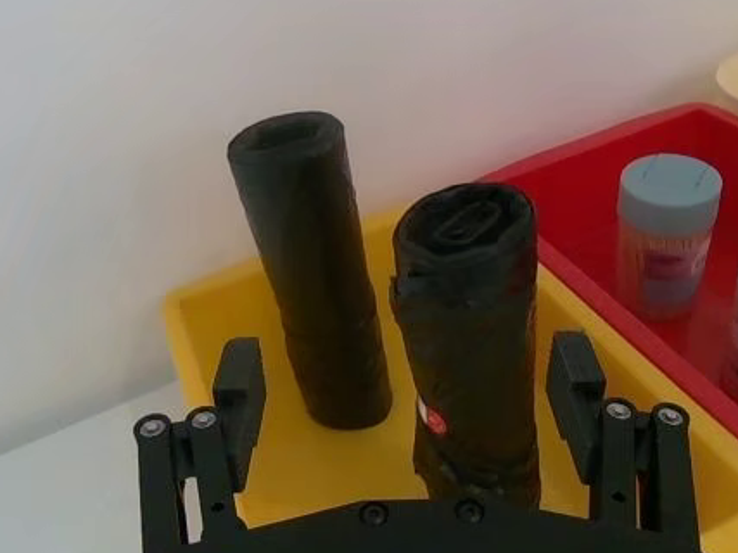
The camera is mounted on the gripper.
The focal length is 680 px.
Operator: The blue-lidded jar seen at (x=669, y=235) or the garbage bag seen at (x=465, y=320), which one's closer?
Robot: Closer: the garbage bag
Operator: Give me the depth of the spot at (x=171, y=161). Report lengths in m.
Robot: About 0.338 m from the camera.
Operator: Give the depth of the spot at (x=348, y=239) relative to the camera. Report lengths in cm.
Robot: Around 28.8 cm.
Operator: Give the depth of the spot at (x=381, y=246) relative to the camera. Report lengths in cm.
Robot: 37.7 cm.
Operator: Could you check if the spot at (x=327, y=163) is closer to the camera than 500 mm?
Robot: Yes.
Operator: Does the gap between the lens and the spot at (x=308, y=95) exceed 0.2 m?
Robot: Yes.
